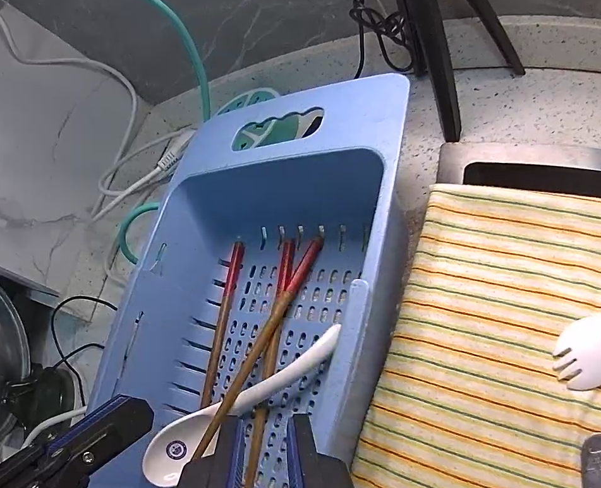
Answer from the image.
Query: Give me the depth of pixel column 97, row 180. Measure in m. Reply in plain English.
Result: The camera sees pixel column 97, row 180 at a depth of 0.448 m.
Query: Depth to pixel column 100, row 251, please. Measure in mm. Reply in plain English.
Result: Measured from the camera, pixel column 100, row 251 is 441 mm away.
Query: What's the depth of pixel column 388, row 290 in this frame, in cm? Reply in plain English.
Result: In this image, the depth of pixel column 388, row 290 is roughly 19.4 cm.
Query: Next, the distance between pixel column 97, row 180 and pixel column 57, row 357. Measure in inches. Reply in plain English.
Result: A string stretched from pixel column 97, row 180 to pixel column 57, row 357 would measure 9.3 in.
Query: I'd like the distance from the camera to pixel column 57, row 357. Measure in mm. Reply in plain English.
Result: Pixel column 57, row 357 sits 420 mm from the camera.
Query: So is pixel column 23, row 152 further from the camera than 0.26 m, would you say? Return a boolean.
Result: True
